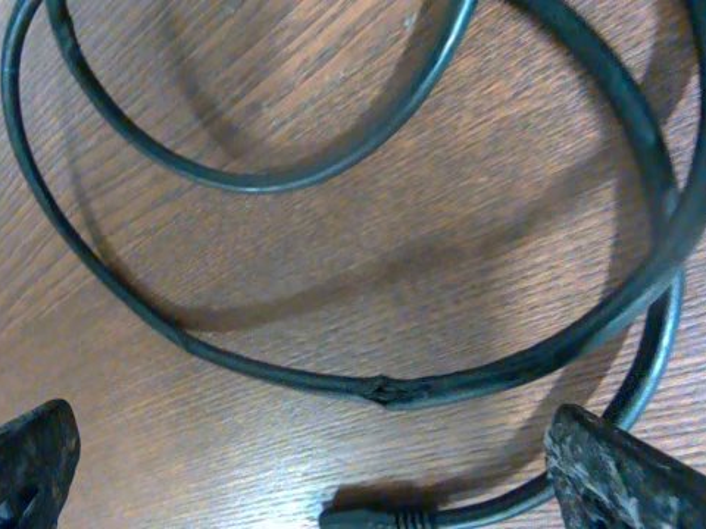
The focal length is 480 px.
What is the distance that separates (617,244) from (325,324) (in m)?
0.077

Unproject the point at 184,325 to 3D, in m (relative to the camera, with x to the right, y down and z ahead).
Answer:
(-0.061, 0.022, 0.167)

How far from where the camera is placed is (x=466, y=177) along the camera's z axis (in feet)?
0.387

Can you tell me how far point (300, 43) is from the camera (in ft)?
0.416

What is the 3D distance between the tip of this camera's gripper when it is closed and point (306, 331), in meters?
0.054

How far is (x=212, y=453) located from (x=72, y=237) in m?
0.098

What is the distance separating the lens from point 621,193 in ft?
0.349

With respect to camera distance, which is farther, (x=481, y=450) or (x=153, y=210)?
(x=153, y=210)

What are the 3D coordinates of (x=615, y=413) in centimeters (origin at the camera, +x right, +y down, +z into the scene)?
(5.9, 3.3, 11.2)

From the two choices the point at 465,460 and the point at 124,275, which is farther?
the point at 124,275

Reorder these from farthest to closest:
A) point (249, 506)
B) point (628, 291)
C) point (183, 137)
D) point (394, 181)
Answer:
point (249, 506) → point (183, 137) → point (394, 181) → point (628, 291)

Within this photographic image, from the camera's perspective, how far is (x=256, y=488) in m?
0.170

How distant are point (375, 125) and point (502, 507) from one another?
106 millimetres

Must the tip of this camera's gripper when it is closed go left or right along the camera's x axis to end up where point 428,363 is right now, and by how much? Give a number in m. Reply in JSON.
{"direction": "right", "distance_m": 0.029}

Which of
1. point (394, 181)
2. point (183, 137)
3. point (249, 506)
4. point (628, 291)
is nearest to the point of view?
point (628, 291)

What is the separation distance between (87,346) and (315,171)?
134 millimetres

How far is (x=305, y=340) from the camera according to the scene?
0.483 feet

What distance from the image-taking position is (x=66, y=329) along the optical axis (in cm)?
19.6

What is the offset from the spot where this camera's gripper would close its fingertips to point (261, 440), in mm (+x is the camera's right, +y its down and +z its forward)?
(-24, 27, 69)

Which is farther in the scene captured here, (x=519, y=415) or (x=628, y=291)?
(x=519, y=415)

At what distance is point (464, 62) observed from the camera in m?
0.112

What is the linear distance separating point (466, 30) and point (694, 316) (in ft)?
0.260

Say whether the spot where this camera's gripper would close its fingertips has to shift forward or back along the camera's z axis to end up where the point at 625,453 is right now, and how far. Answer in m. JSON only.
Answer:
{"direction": "back", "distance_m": 0.018}

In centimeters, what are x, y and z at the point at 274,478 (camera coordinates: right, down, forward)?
(-2.8, 7.5, 16.5)

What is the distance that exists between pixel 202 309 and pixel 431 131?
0.096 m

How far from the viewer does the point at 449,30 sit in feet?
0.355

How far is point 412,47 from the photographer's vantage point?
0.116m
